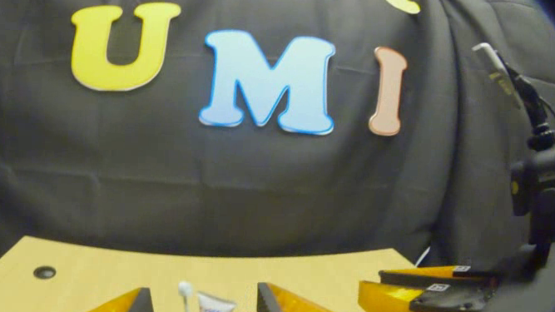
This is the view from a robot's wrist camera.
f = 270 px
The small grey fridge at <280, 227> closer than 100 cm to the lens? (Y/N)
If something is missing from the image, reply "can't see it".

can't see it

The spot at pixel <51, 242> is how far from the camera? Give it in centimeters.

About 56.0 cm

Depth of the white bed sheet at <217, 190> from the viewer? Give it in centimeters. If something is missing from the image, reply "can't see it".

can't see it

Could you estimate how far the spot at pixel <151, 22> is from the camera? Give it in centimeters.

About 77.4 cm

